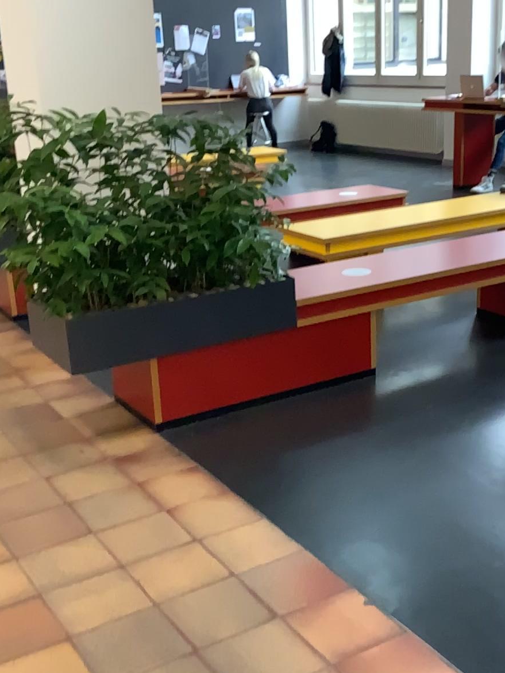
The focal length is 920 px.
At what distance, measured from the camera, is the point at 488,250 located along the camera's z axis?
15.0 feet

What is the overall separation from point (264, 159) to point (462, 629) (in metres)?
2.11

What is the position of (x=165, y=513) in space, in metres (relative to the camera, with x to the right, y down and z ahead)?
(-0.29, 0.58, 3.05)

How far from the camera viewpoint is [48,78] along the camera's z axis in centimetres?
418

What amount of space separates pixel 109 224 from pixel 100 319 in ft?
1.19

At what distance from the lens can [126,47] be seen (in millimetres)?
4319

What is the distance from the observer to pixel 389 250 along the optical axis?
4537 mm

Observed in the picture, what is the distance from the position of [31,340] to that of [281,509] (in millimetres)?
2244

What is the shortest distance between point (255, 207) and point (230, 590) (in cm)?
168

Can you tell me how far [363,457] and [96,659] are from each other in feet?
4.49

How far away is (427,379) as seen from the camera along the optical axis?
13.5ft

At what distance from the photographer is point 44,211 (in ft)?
11.5

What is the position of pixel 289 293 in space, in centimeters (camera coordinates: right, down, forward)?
(17, -19, 403)

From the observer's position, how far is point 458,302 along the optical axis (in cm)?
451

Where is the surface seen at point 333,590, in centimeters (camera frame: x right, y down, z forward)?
(23, 72, 257)

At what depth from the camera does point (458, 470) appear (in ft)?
10.6

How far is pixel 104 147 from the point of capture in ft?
11.7
